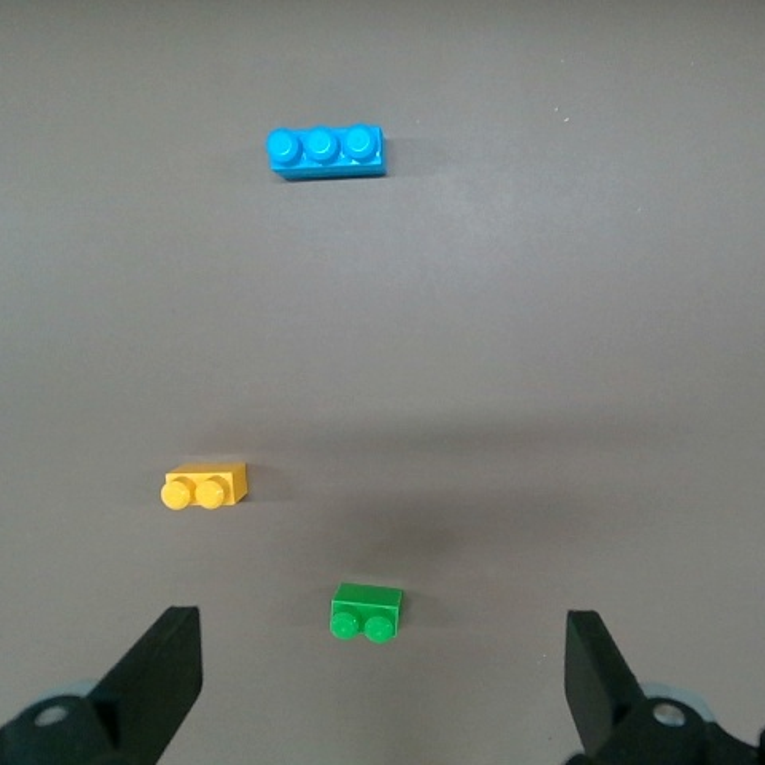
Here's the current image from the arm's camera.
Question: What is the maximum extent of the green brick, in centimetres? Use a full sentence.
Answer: In real life, the green brick is about 6.6 cm long.

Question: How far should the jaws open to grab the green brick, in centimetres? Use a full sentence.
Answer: The green brick is approximately 4.6 cm in width.

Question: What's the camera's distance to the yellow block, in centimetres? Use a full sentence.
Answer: The camera sees the yellow block at a depth of 54.8 cm.

